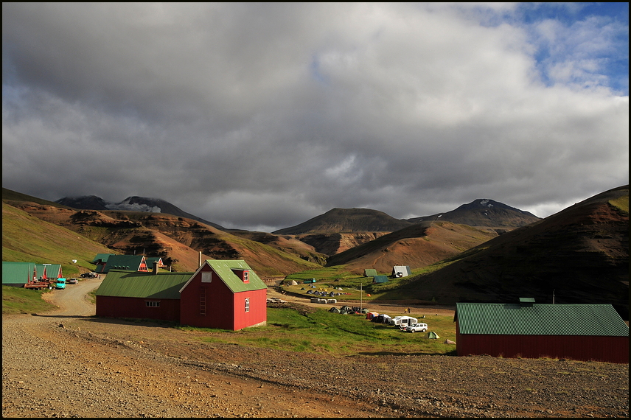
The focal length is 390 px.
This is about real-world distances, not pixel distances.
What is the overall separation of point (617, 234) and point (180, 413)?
92.4 metres

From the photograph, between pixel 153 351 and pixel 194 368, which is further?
pixel 153 351

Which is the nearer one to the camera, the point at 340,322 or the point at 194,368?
the point at 194,368

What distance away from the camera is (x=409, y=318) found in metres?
50.2

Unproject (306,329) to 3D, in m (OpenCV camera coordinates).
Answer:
(-1.05, 13.62, 44.59)

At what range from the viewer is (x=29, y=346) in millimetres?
24500

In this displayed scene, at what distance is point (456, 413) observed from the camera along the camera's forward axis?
14508 millimetres

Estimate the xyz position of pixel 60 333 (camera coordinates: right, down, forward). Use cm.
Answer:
(-2001, 967, 3053)

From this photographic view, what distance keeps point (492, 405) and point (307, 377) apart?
882cm

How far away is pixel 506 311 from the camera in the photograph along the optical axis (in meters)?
33.1

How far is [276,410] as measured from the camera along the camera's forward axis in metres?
14.6

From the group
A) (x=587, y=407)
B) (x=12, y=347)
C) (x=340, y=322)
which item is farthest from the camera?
(x=340, y=322)

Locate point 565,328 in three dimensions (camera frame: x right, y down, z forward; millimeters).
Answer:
(19751, 9365, 30844)

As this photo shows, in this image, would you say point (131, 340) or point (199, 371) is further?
point (131, 340)

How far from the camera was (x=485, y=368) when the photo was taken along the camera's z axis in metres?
24.6

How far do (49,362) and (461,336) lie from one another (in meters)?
28.5

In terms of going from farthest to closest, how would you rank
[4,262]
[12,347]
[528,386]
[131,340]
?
[4,262] > [131,340] > [12,347] > [528,386]

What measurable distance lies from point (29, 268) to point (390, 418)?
2937 inches

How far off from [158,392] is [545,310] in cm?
3050

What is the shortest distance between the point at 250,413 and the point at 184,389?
14.1ft

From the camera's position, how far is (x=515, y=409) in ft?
50.5

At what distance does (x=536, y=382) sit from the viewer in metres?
20.5

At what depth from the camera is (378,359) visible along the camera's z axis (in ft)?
96.8
